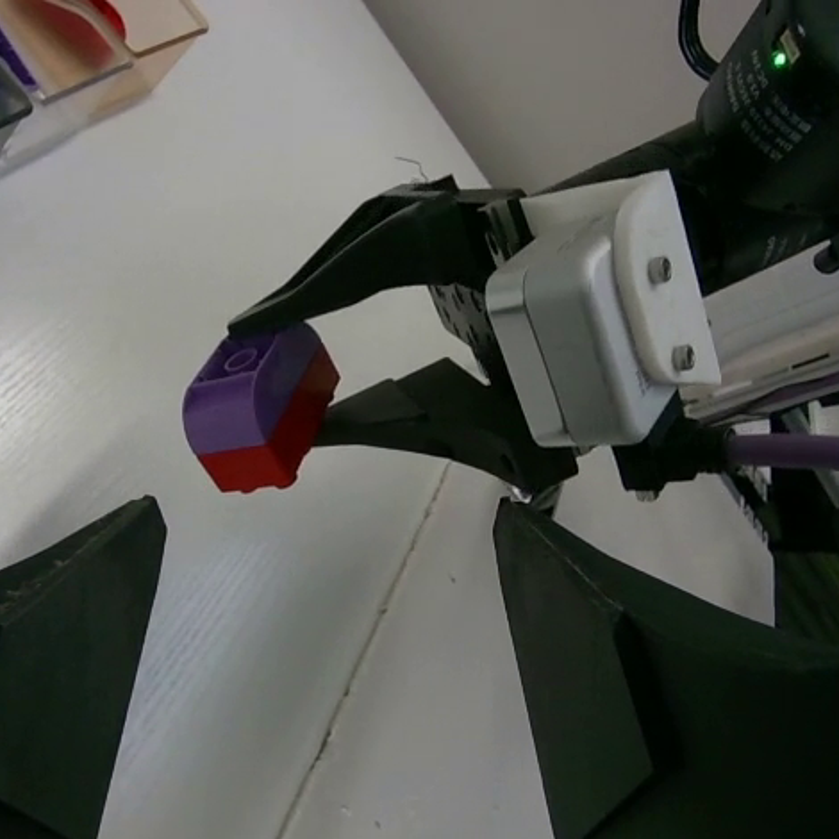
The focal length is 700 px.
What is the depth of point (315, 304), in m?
0.238
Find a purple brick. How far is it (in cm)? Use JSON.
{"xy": [236, 400], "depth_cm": 23.4}
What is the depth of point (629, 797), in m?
0.079
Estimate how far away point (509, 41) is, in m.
0.747
